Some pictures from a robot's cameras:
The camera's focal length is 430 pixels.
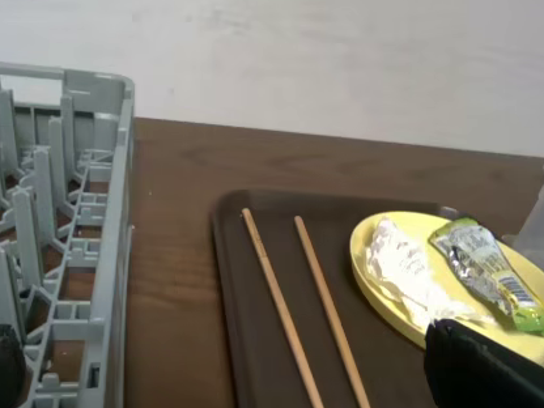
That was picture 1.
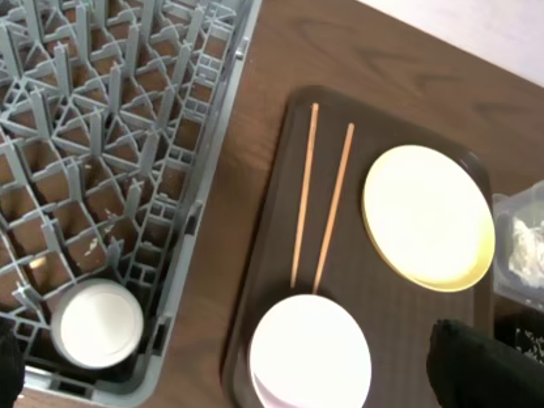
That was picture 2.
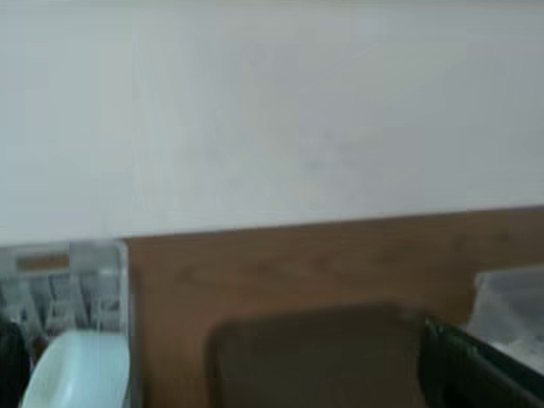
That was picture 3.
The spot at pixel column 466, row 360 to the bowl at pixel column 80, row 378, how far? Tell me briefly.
About 0.328 m.
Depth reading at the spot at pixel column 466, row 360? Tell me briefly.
Somewhere near 0.081 m.
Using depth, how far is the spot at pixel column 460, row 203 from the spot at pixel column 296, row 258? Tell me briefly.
It's about 0.337 m.
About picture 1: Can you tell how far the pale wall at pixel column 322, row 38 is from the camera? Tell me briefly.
That's 0.575 m.
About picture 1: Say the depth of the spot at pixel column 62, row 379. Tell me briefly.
Approximately 0.231 m.
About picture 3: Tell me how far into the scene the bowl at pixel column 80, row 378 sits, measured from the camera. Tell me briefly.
The depth is 0.325 m.
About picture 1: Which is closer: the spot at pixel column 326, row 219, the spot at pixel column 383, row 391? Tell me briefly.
Going with the spot at pixel column 383, row 391.
